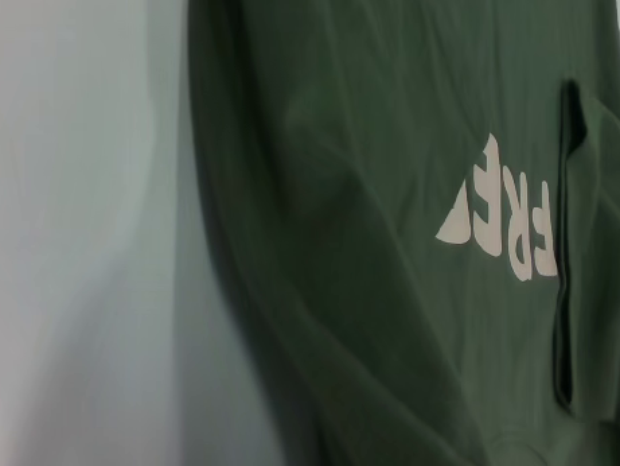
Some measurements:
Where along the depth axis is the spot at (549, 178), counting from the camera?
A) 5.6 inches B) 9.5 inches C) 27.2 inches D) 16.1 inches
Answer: D
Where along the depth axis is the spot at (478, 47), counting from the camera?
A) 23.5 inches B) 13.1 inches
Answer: B
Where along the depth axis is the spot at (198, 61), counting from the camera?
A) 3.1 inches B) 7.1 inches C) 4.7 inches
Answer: B
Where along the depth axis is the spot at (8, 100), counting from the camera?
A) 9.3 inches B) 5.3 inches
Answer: B
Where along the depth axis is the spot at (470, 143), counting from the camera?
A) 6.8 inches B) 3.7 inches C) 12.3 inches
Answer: C
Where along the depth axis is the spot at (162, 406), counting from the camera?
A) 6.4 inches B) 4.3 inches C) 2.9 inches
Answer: A
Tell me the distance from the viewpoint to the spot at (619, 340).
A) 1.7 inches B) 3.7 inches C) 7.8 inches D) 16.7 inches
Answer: D
